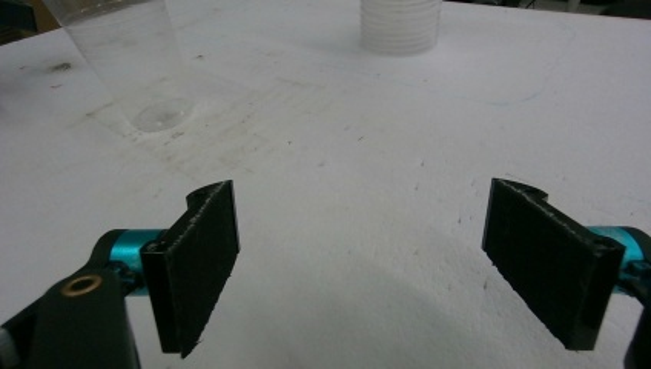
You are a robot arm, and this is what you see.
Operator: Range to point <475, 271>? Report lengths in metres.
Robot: 0.131 m, roughly.
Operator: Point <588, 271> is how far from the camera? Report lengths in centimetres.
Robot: The camera is 6.4 cm from point <588, 271>.
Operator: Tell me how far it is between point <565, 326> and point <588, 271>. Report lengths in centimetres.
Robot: They're about 1.5 cm apart.
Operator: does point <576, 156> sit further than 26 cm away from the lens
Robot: Nope.
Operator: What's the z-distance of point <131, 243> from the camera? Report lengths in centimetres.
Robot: I'd estimate 7.1 cm.
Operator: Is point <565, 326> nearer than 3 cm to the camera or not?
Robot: Nope.
